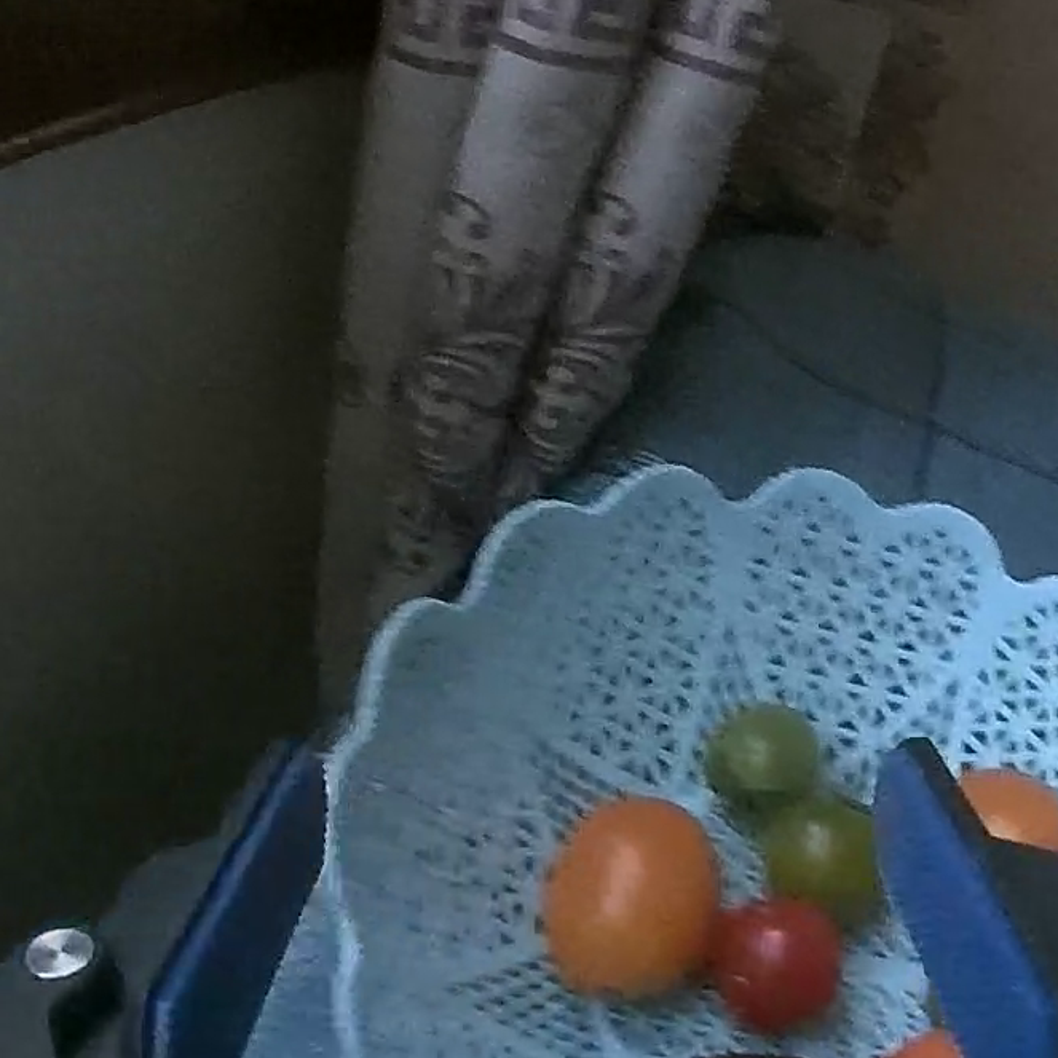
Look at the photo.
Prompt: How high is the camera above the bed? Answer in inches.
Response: It's 7.6in up.

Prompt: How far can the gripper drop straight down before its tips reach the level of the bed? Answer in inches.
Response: I'd estimate 3.3in.

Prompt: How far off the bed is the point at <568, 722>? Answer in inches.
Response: It's 0.6in up.

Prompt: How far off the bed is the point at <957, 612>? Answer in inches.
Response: Its height is 1.3in.

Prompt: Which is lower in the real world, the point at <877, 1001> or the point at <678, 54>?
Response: The point at <877, 1001> is lower.

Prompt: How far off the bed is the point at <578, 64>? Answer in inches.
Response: Its height is 5.3in.

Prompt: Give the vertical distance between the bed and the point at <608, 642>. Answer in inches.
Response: Its height is 0.9in.

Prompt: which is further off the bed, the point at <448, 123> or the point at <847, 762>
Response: The point at <448, 123> is higher.

